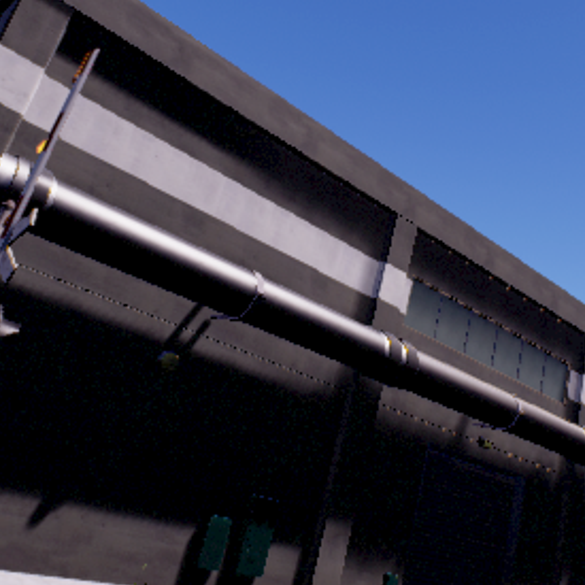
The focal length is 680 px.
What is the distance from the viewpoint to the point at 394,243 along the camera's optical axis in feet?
62.0

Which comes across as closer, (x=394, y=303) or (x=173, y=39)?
(x=173, y=39)

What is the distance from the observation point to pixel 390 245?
18.8 m

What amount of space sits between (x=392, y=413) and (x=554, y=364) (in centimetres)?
862

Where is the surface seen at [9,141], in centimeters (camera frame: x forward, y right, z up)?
(1234, -519, 285)

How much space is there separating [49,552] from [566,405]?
18.3 meters

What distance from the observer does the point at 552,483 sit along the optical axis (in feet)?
79.3

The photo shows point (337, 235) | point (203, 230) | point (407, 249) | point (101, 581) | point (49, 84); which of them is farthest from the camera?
point (407, 249)

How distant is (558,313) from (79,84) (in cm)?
1972

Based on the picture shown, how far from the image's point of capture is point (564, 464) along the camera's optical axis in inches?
973

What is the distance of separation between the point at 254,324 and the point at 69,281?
3.90 m

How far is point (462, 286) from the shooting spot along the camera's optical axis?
21.2m

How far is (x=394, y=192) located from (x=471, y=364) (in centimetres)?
617

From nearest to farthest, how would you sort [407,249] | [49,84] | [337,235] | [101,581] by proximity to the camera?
[49,84] → [101,581] → [337,235] → [407,249]

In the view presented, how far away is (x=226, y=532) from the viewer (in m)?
15.6

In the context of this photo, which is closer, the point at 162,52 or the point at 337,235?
the point at 162,52

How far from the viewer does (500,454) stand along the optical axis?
879 inches

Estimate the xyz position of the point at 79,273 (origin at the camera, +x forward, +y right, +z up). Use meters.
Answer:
(13.53, -4.14, 0.48)

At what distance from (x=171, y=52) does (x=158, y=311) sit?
18.4 ft

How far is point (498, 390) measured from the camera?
2024 centimetres

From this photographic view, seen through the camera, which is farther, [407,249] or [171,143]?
[407,249]

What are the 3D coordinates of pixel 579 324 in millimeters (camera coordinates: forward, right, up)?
(25092, 10506, -969)

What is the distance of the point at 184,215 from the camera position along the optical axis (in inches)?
589
